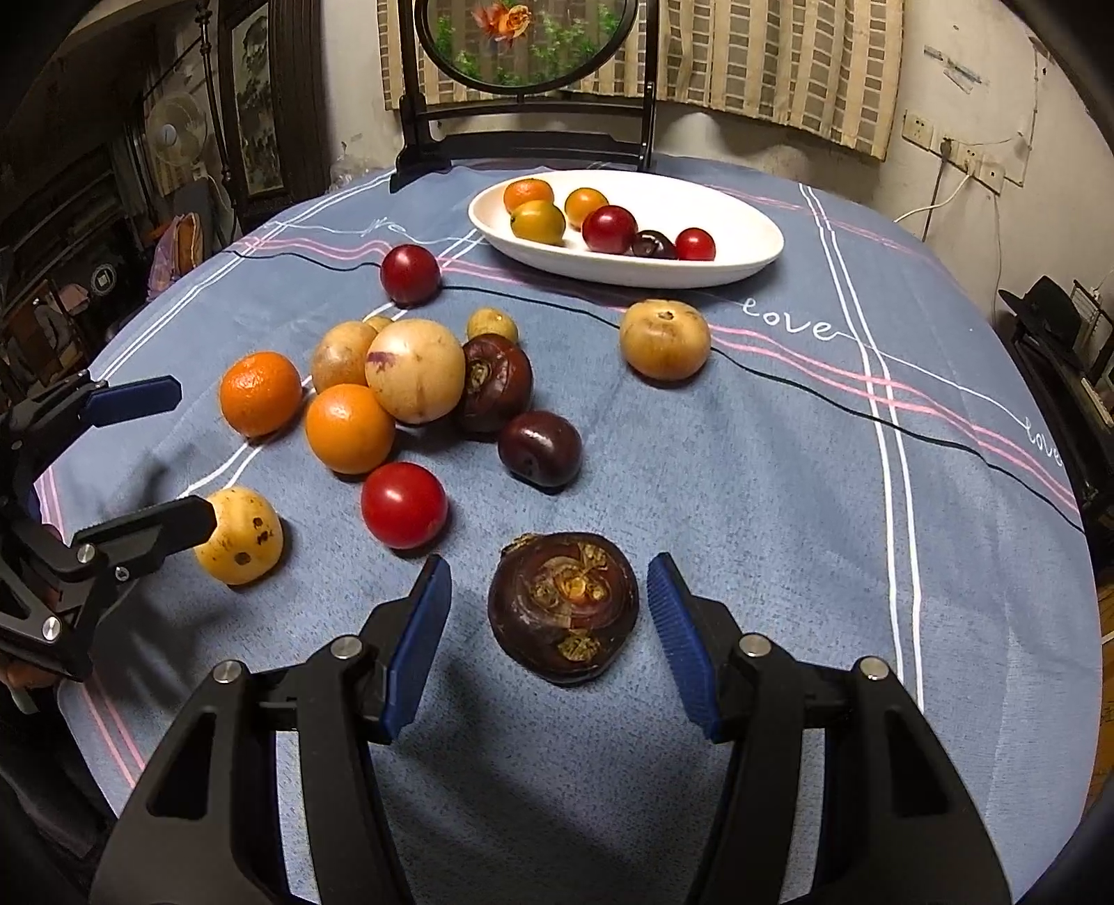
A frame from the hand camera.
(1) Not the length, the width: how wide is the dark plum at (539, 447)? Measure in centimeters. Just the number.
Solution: 3.2
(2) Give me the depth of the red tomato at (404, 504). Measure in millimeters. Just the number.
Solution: 135
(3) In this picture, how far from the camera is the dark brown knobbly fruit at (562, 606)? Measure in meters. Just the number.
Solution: 0.111
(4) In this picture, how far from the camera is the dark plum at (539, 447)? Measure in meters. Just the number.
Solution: 0.154
